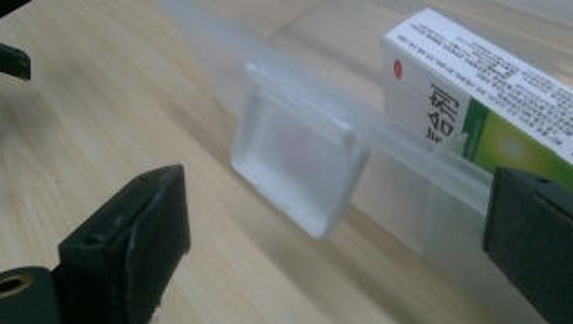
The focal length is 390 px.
[request] i need the depth for the white-and-green medicine carton at x=539, y=114
Give it in cm.
[reply] It's roughly 13.0 centimetres from the lens.
[request] Estimate how far from the lens the surface at x=322, y=136 is. Give it in cm.
[reply] 15.9 centimetres.
[request] From the camera's point of view, which is nearer: the surface at x=508, y=245 or the surface at x=440, y=46?
[reply] The surface at x=508, y=245 is the nearer one.
[request] Tell me how far into the scene the surface at x=105, y=223 sits, measured from the camera. Give it in cm.
[reply] Maybe 7.1 centimetres.
[request] Is the surface at x=385, y=158 in front of the surface at x=9, y=127, as seen from the camera?
[reply] yes
[request] Find the distance between the surface at x=487, y=165 and the camera. Give it in cm.
[reply] About 15.2 centimetres from the camera.
[request] Say how far the surface at x=487, y=165 is from the white-and-green medicine carton at x=539, y=114. Give it in cm.
[reply] Roughly 2.9 centimetres in a straight line.
